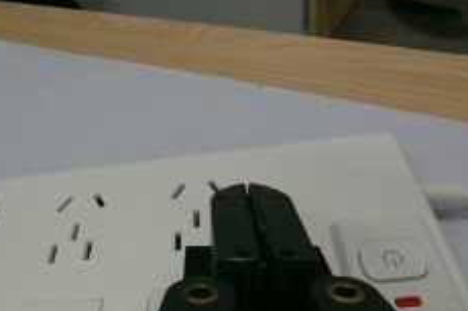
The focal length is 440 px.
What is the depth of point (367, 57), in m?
0.294
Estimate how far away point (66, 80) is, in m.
0.288
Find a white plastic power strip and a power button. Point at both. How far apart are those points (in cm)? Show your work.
White plastic power strip: at (5, 271), depth ≈ 15.0 cm
Power button: at (393, 261), depth ≈ 12.7 cm
Gap across the image ≈ 12.3 cm
Depth gap = 15.0 − 12.7 = 2.3 cm
Total distance = √(gap across the image² + depth gap²) = √(12.3² + 2.3²) = 12.5 cm
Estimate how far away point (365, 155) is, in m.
0.163
